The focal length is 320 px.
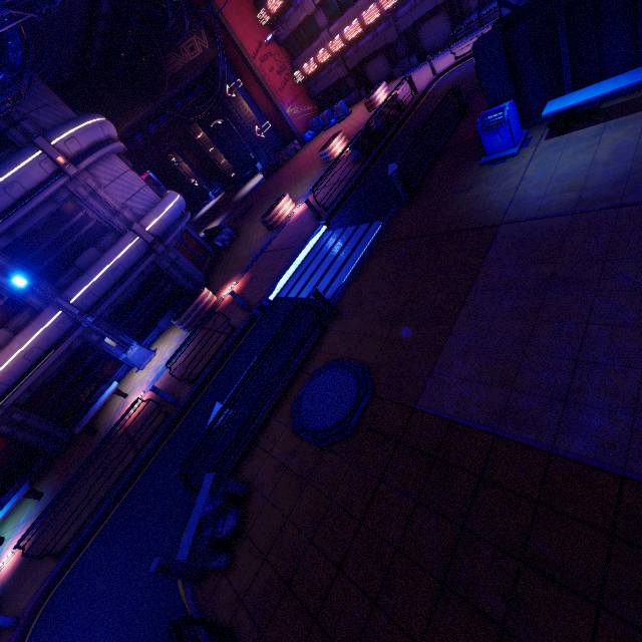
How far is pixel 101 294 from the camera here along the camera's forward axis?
15359 millimetres

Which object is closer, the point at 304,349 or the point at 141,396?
the point at 304,349

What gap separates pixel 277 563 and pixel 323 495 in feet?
4.31

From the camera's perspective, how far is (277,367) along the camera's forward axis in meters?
9.60

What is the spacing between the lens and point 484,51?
8.75m

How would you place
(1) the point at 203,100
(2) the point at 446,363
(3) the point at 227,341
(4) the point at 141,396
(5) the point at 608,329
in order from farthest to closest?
(1) the point at 203,100 > (4) the point at 141,396 > (3) the point at 227,341 > (2) the point at 446,363 > (5) the point at 608,329

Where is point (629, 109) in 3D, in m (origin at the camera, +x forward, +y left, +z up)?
(7.58, -7.29, 4.99)

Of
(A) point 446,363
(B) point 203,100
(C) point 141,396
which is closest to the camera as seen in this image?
(A) point 446,363

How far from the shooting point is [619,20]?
7219mm

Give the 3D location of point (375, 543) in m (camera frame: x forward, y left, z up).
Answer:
(4.80, -0.82, -3.32)

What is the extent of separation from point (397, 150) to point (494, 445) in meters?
14.6

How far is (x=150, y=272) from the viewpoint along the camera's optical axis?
17484mm

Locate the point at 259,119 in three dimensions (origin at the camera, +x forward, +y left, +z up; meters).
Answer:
(29.38, 5.65, 18.41)

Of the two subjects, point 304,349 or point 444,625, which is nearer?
point 444,625

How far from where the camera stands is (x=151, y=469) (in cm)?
1002

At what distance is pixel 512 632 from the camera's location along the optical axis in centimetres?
346

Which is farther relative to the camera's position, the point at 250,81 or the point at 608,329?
the point at 250,81

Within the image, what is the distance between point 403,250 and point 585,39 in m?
6.30

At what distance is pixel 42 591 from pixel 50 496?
15.6ft

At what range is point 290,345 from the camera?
9.96 meters

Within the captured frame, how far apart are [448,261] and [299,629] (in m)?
7.59

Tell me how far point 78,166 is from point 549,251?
18403 millimetres

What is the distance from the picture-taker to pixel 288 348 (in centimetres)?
991
